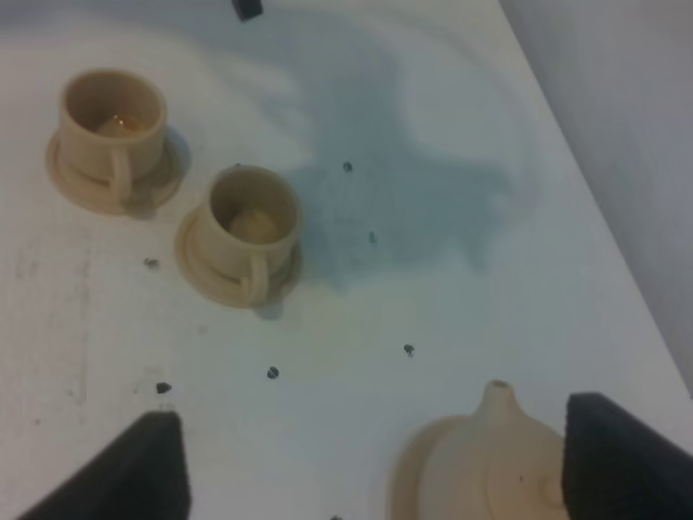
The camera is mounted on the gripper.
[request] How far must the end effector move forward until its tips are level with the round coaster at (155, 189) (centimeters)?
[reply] 27.3 cm from the fingertips.
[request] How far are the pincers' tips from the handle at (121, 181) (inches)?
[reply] Distance is 10.8 in.
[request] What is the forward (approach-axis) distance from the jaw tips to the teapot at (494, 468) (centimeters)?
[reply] 13.2 cm or so.
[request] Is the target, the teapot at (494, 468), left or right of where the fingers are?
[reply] That's right.
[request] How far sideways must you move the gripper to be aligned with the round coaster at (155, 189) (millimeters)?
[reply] 106 mm left.
